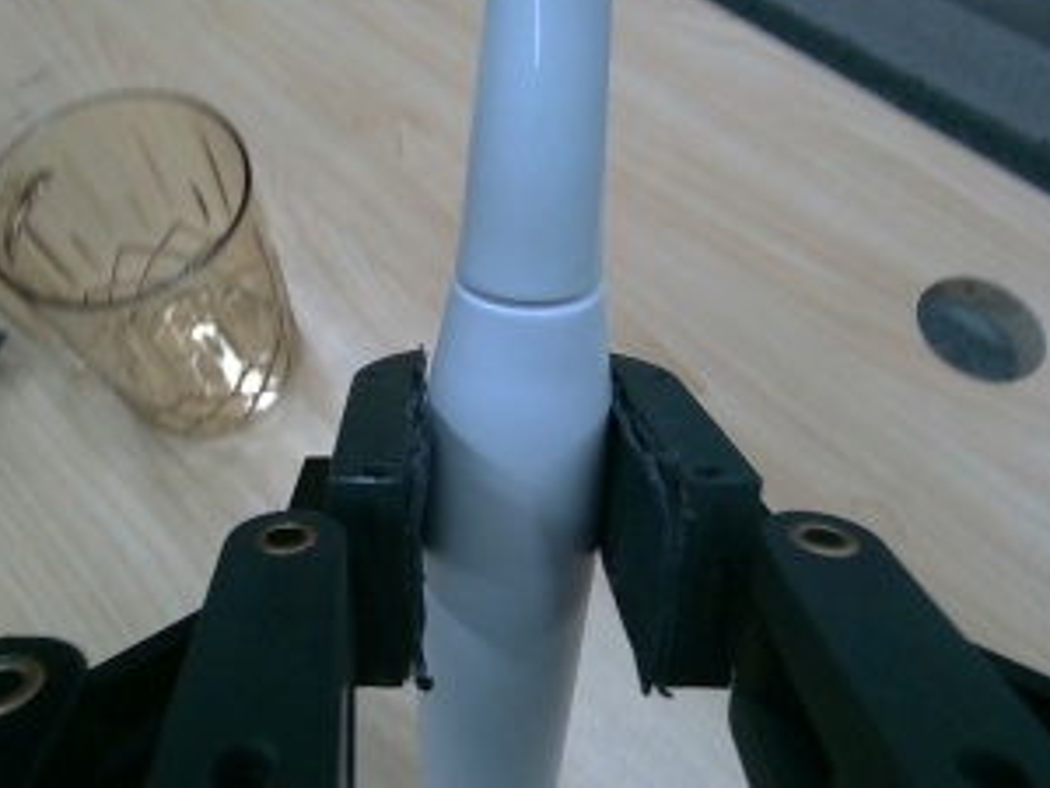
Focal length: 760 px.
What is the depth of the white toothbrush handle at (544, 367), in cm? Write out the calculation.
Physical span ≈ 2.0 cm
Edges: (432, 365), (607, 369)
Span in pixels = √((607 - 432)² + (369 - 365)²) = 175 px
Depth = focal length · physical span / span in pixels = 760 · 2.0 / 175 = 8.7 cm
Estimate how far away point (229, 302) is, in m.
0.223
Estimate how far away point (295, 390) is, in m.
0.295
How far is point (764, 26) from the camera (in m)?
1.246
